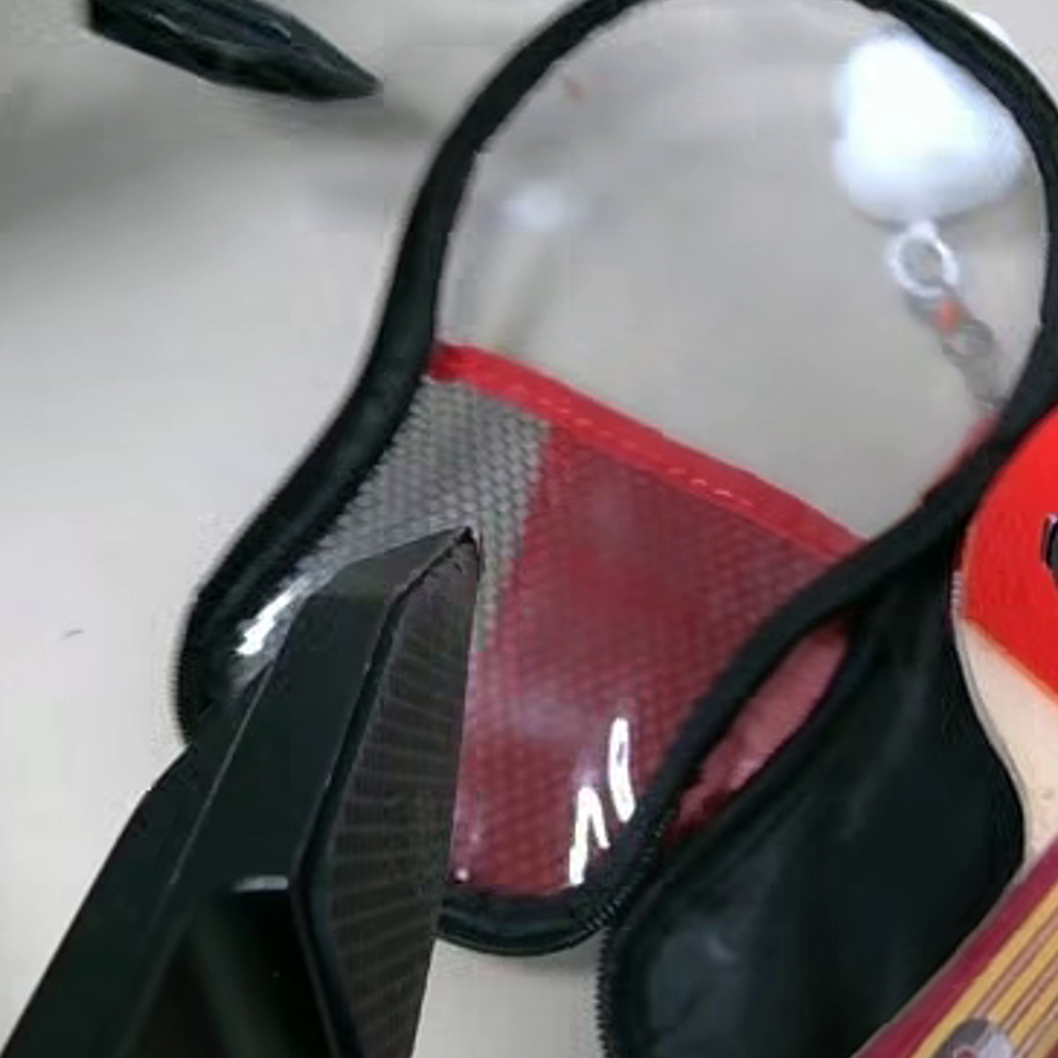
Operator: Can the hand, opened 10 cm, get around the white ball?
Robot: Yes.
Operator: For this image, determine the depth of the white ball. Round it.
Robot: 32 cm.
